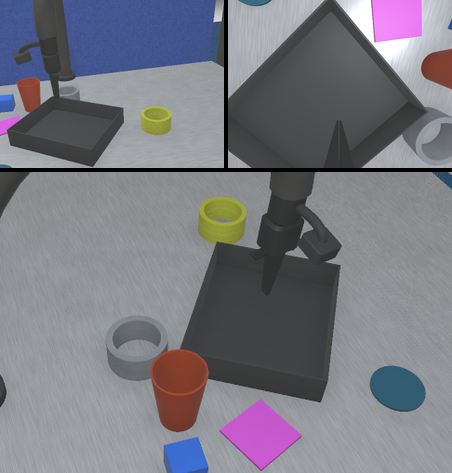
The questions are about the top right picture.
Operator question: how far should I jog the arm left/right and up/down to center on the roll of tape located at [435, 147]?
Right by 20.3 centimeters / down by 10.5 centimeters
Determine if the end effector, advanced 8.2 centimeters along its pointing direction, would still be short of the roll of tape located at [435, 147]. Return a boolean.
True
